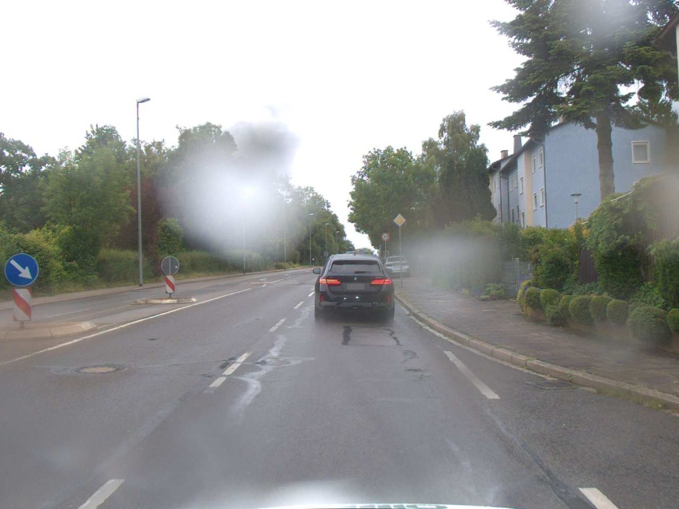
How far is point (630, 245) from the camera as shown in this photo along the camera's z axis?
1063 cm

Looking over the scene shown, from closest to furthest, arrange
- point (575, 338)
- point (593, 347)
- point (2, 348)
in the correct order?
point (593, 347)
point (575, 338)
point (2, 348)

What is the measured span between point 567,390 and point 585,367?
994mm

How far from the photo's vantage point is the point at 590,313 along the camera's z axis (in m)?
11.9

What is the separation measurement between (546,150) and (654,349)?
39647 millimetres

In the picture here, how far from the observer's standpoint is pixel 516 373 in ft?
29.6

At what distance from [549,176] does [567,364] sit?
132 ft

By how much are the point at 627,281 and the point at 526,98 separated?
1523 centimetres

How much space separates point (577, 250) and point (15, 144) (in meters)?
78.3

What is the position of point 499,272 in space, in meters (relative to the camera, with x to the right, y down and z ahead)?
(4.88, 0.53, 20.84)

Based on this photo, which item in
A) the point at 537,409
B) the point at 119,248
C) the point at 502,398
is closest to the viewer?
the point at 537,409

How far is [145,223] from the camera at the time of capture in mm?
45862

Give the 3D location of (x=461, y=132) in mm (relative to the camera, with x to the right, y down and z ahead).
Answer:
(13950, -13339, 78320)

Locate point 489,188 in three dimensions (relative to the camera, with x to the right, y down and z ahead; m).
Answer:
(14.61, -6.17, 66.26)

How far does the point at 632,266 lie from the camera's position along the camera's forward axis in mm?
11530

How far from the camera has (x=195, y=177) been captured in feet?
211

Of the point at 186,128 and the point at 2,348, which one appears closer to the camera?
the point at 2,348

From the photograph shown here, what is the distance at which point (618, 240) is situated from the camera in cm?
1116

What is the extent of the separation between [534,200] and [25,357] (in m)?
45.8

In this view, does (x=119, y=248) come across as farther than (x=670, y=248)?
Yes

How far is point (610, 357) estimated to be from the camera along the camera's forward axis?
30.7 feet

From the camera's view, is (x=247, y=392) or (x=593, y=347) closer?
(x=247, y=392)

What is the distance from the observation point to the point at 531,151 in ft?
171
